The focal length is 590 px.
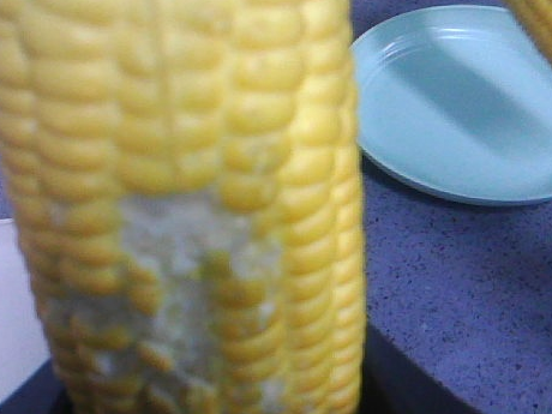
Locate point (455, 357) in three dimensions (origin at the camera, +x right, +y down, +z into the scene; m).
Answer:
(0.097, 0.082, 0.336)

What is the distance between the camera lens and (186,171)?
2.67 inches

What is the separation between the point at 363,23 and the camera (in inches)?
20.24

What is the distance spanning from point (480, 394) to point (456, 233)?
0.101 meters

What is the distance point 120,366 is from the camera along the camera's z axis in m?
0.078

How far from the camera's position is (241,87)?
0.218 feet

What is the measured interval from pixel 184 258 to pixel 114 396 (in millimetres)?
24

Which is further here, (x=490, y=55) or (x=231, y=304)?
(x=490, y=55)

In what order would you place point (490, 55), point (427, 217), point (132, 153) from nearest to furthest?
point (132, 153) → point (427, 217) → point (490, 55)

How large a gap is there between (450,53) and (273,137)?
443mm

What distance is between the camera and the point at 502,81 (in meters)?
0.458

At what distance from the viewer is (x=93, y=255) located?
0.234ft

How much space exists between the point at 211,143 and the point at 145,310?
0.023m

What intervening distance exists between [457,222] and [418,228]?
25 millimetres

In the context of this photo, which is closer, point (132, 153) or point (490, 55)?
point (132, 153)

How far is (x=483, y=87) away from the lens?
455mm

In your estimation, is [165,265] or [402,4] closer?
[165,265]

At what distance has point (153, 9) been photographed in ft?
0.199

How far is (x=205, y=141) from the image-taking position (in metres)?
0.067

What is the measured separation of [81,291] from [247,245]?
2.2 centimetres

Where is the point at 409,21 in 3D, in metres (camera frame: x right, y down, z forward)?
(0.105, -0.148, 0.483)

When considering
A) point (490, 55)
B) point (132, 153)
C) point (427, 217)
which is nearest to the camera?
point (132, 153)

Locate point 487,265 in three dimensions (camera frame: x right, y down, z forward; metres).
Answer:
(0.126, 0.035, 0.369)
